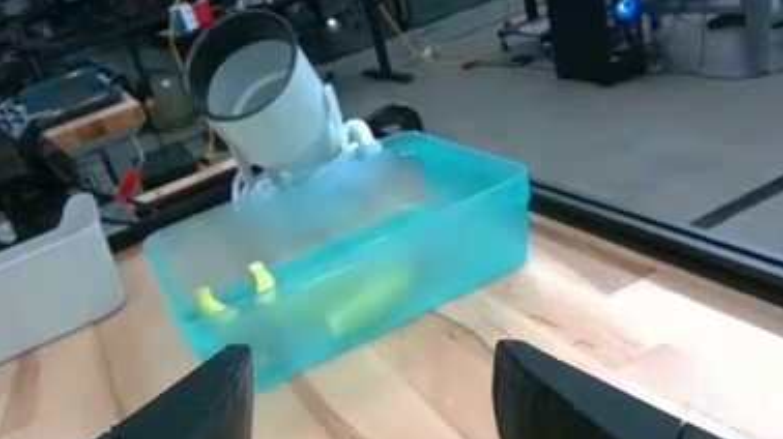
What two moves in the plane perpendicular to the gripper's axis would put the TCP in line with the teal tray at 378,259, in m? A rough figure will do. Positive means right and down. 0.02, 0.09
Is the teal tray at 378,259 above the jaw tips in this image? yes
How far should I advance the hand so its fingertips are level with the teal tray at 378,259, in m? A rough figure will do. 0.30
